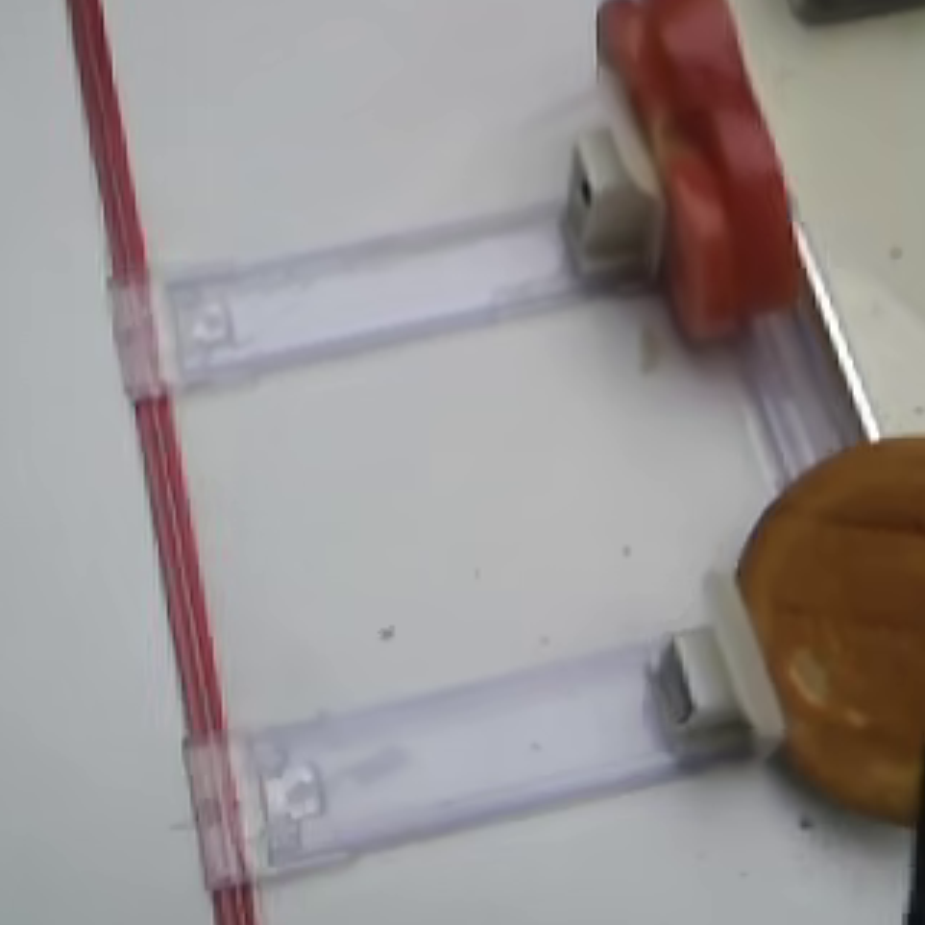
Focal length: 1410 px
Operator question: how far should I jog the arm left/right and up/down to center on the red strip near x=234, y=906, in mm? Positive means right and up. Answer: [-45, -146]
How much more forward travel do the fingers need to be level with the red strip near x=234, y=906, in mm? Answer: 190
